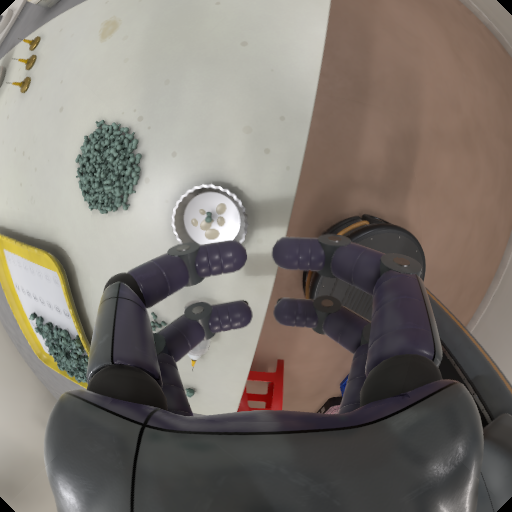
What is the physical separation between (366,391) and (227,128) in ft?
0.62

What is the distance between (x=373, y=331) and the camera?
2.23 inches

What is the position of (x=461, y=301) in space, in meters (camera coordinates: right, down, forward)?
(1.777, 0.393, 1.185)

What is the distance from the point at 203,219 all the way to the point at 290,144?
10.2 cm

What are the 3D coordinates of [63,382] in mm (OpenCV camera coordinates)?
(-627, 412, 394)

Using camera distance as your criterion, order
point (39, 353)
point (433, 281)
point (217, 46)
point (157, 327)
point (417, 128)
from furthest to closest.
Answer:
1. point (433, 281)
2. point (417, 128)
3. point (39, 353)
4. point (157, 327)
5. point (217, 46)

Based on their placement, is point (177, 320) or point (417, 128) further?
point (417, 128)

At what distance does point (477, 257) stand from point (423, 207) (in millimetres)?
880

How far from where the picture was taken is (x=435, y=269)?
105.0cm

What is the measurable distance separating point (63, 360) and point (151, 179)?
0.44m

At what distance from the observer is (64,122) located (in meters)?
0.14

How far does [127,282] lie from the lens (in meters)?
0.08

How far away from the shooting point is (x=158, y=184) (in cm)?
17.4

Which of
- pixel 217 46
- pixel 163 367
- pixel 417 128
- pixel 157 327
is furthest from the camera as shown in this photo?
pixel 417 128

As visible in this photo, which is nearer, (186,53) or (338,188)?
(186,53)

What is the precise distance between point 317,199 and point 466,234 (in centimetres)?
118.6

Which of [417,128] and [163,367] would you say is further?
[417,128]

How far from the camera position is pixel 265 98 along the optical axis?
0.14 m

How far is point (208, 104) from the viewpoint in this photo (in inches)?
5.73

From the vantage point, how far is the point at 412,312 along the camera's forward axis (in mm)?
50

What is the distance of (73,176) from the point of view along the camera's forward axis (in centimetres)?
16.4

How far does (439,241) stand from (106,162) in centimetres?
152.4

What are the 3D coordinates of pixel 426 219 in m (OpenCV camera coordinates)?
(0.968, -0.207, 0.918)
